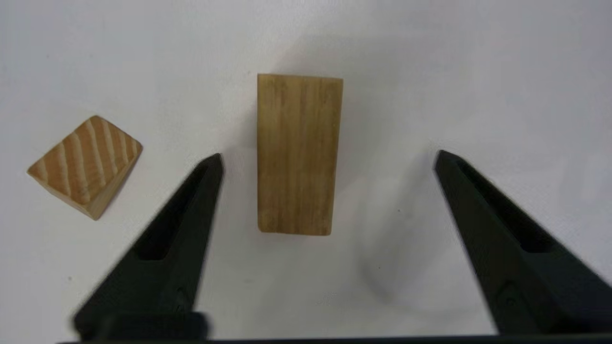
Operator: Which horizontal direction does the small triangular wedge take toward the light-tan arched block at x=299, y=153 in this image, right or left?
A: left B: right
Robot: B: right
Operator: Is the width of the light-tan arched block at x=299, y=153 under 1.2 centimeters?
A: No B: Yes
Robot: A: No
